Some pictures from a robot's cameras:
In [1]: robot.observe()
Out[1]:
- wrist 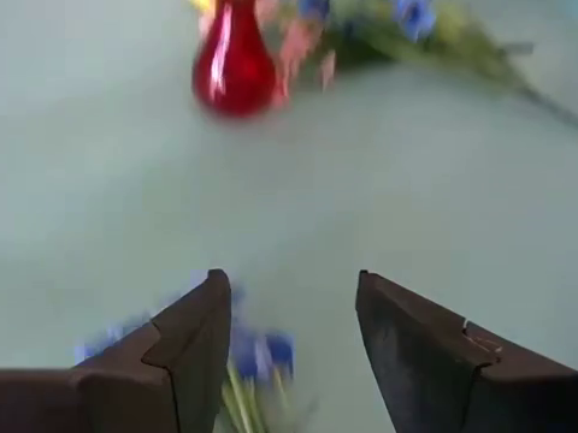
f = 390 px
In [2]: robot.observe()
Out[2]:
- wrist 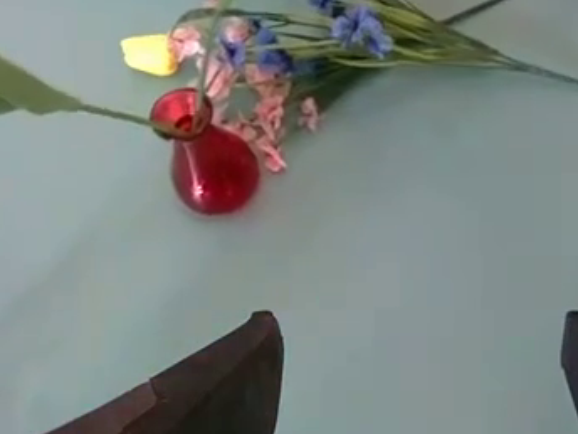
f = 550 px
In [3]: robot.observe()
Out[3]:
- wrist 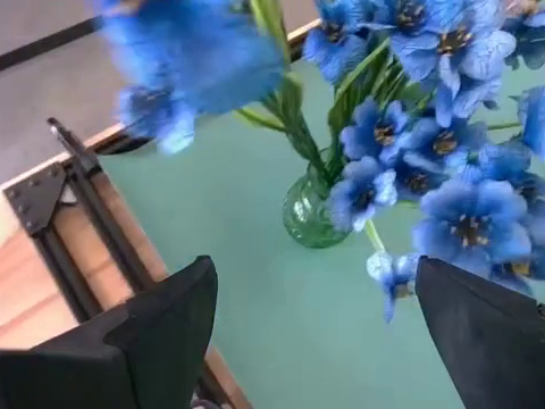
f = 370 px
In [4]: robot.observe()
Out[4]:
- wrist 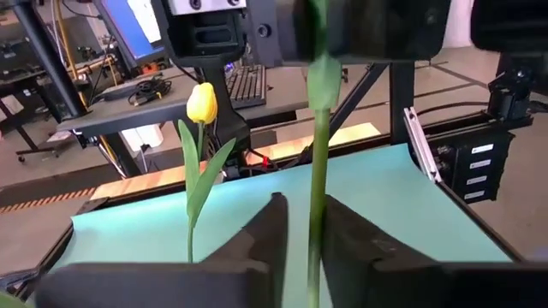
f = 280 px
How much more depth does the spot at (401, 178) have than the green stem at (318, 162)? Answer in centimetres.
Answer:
42.8 cm.
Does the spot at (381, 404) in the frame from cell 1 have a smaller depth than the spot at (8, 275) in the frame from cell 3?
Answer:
Yes.
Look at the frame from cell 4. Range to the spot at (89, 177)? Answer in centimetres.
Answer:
271.4 cm.
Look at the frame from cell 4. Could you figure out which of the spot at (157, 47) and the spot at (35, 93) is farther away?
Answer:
The spot at (35, 93).
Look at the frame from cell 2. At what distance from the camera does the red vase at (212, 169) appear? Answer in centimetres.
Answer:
42.0 cm.
